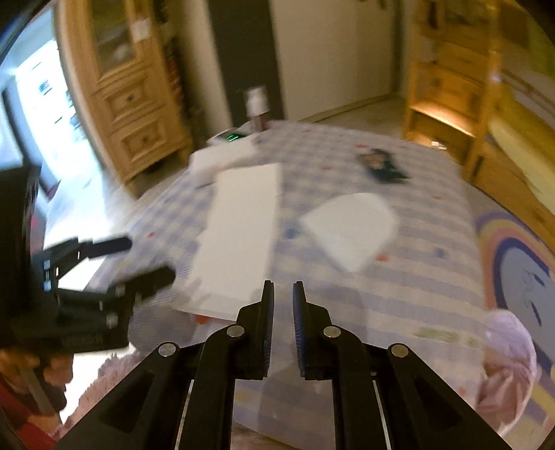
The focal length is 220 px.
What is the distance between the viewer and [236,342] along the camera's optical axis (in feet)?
0.22

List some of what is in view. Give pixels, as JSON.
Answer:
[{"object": "pink plastic bag", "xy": [508, 360]}]

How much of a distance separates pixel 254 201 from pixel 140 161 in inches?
41.34

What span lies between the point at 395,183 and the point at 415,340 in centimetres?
20.4

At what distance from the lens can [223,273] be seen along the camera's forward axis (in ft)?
0.66

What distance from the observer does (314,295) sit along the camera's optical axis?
0.18 meters

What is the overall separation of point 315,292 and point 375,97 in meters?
2.27

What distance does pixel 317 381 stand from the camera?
0.13 meters

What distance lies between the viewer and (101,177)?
58.47 inches

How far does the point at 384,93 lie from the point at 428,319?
2424 mm

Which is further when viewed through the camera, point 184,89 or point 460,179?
point 184,89

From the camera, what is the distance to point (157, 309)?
0.18 metres

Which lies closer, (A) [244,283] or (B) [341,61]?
(A) [244,283]

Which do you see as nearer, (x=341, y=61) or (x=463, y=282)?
(x=463, y=282)

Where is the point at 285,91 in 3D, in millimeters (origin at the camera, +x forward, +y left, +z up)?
(1157, -46, 806)

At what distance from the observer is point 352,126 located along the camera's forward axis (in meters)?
1.39

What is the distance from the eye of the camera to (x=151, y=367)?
0.05 meters

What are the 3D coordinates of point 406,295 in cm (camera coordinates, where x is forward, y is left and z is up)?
(16.2, -11.2, -6.0)
